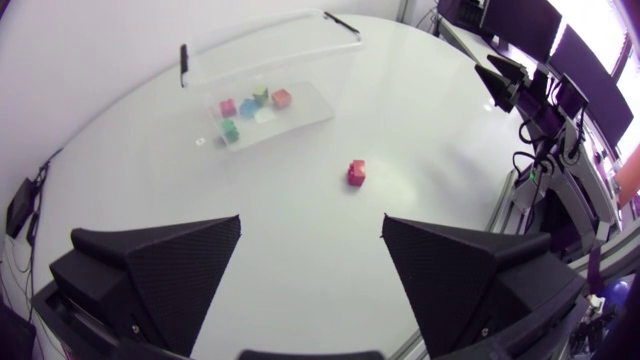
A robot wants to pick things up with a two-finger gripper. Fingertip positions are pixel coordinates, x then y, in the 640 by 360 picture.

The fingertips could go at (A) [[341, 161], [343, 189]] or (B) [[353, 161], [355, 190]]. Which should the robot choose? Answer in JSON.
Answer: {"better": "B", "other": "slips"}

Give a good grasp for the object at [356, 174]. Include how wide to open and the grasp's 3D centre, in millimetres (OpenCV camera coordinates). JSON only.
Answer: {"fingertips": [[342, 175], [367, 176]], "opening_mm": 44, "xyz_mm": [76, 21, 378]}

